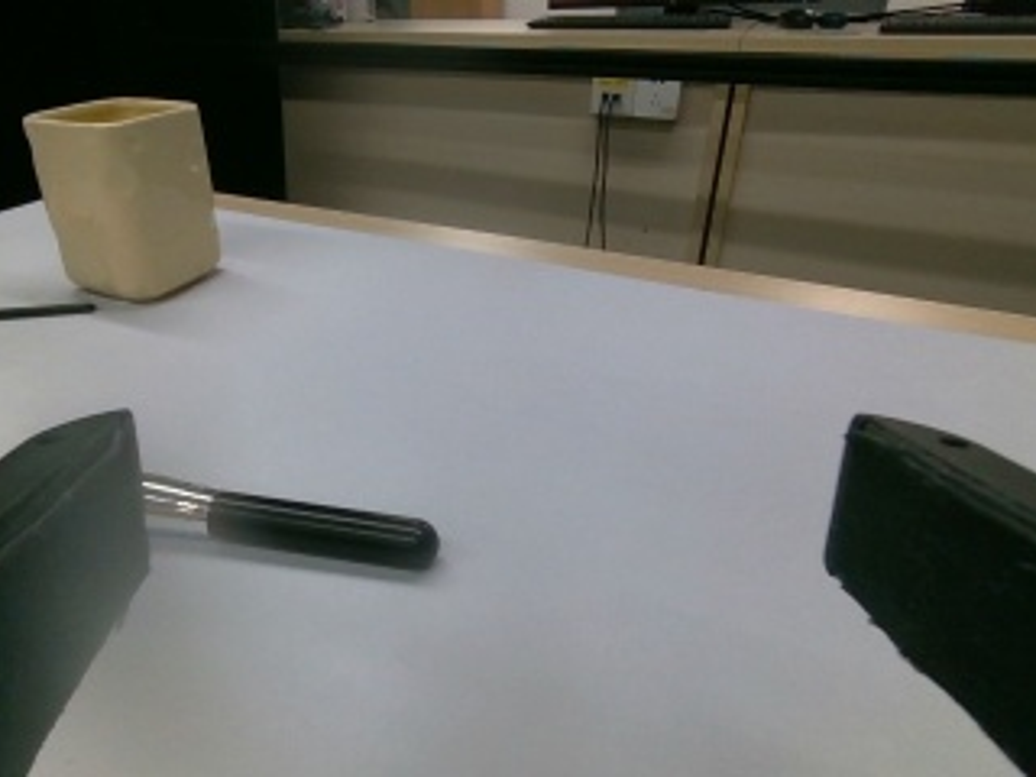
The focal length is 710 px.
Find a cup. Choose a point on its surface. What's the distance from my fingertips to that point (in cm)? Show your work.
Where the fingertips would meet: pixel (475, 428), depth: about 11.2 cm
Cup: pixel (118, 150), depth: about 39.1 cm
Ahead = object depth - fingertip depth = 39.1 - 11.2 = 27.9 cm
Right of the fingertips: about -17.7 cm
Down from the fingertips: about -13.9 cm
Distance = sqrt(ahead^2 + right^2 + down^2) = sqrt(27.9^2 + (-17.7)^2 + (-13.9)^2) = 35.8 cm
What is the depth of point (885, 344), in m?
0.37
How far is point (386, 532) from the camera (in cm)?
23.5
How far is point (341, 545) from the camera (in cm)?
23.7
